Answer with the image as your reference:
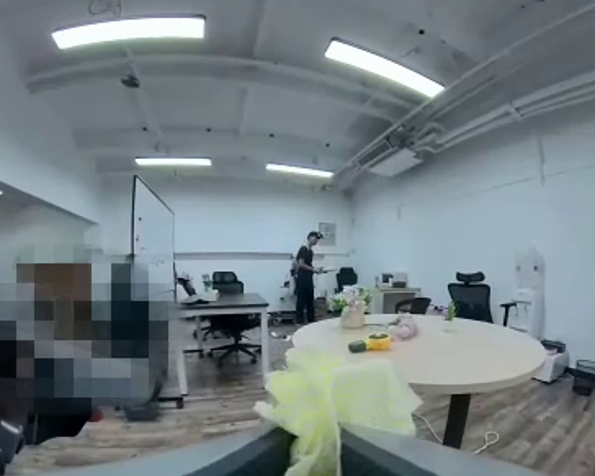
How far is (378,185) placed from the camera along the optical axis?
5.465 meters

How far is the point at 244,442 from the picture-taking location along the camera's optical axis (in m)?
0.067

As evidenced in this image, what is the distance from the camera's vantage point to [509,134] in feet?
8.695

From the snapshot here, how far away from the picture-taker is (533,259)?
2121 mm

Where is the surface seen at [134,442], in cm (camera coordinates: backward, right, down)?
(-106.6, -108.1, 121.8)

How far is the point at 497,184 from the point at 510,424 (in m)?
2.915

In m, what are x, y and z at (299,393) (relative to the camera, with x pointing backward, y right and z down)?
(-0.092, 0.001, 0.066)

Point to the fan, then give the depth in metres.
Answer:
[380,341], 0.730 metres

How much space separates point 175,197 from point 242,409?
471.4cm

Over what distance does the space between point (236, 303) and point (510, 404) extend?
2463 millimetres

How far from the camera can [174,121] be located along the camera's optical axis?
3997 mm

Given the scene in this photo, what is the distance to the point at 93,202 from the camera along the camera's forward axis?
442.7cm

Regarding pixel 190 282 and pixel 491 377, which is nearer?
pixel 491 377

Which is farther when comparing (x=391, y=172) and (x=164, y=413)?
(x=391, y=172)

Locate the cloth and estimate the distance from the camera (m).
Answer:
[317, 458], 0.075 m

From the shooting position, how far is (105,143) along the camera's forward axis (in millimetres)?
3993

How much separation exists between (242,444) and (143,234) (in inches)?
87.26

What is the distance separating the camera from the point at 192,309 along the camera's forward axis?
6.175ft

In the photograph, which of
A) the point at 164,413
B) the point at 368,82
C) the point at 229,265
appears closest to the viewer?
the point at 164,413
